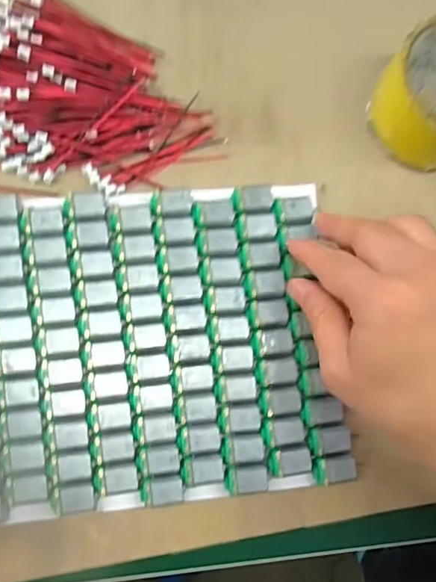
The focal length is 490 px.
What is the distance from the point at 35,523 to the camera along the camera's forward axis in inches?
11.40

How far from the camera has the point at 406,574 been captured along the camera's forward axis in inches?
41.21

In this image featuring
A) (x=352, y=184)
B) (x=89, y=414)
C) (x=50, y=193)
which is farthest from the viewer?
(x=352, y=184)

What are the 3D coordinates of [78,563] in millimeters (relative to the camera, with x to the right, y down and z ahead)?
(-88, 172, 290)

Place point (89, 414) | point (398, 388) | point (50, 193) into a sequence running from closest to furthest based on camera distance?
1. point (398, 388)
2. point (89, 414)
3. point (50, 193)

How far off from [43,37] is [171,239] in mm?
159

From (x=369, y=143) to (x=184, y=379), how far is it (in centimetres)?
22.2

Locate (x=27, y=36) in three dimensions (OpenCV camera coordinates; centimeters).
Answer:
(-12.5, -16.4, 34.6)

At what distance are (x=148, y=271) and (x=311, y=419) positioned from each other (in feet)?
0.470

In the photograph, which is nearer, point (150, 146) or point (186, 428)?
point (186, 428)

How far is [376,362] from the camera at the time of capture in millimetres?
240

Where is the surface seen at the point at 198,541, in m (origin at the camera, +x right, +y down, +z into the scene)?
(-0.012, 0.164, 0.302)

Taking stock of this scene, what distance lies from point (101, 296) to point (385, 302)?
174mm

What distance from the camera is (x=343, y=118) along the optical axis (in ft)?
1.243

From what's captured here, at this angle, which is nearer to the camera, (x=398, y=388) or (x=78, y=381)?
(x=398, y=388)

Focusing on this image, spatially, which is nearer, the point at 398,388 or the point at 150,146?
the point at 398,388

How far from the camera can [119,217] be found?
327 mm

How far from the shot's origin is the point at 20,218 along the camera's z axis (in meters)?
0.319

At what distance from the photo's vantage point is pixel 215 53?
37.9 centimetres

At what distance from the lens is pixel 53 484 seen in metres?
0.285

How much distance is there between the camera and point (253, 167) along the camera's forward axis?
36.3cm

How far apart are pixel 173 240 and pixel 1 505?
0.643 feet
